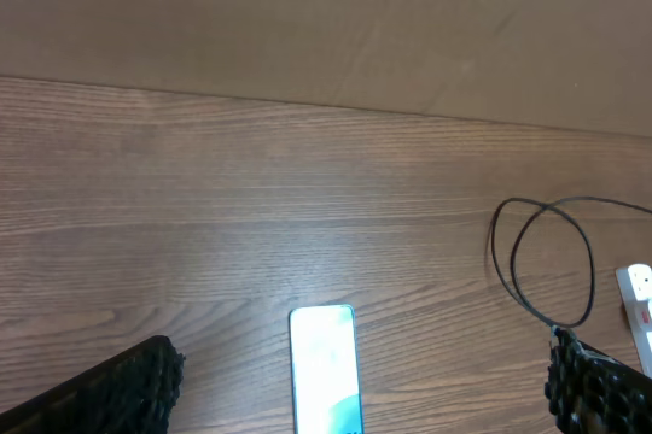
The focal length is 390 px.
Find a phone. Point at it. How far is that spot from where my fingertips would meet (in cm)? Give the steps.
Where the fingertips would meet: at (364, 356), depth ≈ 9.5 cm
Phone: at (322, 324), depth ≈ 45.7 cm
Ahead = object depth - fingertip depth = 45.7 - 9.5 = 36.2 cm
Right of the fingertips ≈ -5.2 cm
Down from the fingertips ≈ 9.1 cm
Total distance = sqrt(ahead^2 + right^2 + down^2) = sqrt(36.2^2 + (-5.2)^2 + 9.1^2) = 37.7 cm
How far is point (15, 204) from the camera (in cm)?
39.0
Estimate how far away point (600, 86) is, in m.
0.589
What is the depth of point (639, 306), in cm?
61.8
